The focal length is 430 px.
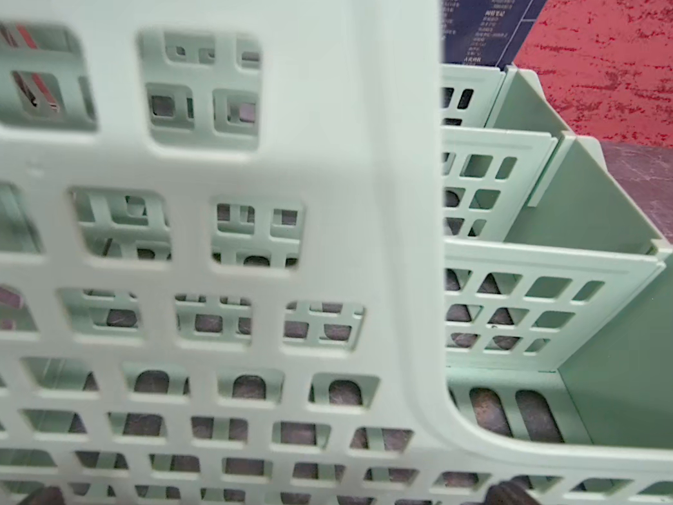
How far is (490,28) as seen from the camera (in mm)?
284

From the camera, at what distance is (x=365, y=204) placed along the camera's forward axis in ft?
0.215

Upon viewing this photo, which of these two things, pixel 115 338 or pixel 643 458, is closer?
pixel 115 338

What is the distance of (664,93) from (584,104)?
0.069 m

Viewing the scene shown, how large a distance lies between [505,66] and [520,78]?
0.52 inches

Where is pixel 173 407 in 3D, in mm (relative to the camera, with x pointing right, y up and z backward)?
(-39, -34, -97)

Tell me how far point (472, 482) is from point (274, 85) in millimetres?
132

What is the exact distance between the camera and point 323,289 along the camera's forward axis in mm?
76

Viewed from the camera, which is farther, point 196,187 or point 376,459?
point 376,459

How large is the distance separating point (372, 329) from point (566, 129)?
8.56 inches

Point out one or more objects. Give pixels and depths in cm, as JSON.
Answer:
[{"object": "stacked green tray rack", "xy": [129, 277], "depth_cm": 6.9}]

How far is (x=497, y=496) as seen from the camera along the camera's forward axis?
0.095 m

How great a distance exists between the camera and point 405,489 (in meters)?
0.132

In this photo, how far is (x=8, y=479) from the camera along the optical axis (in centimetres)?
11.5

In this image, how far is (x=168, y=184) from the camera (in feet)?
0.194

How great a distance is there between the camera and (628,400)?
0.202m

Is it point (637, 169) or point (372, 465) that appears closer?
point (372, 465)

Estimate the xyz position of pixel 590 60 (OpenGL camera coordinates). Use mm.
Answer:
(225, 163, -433)
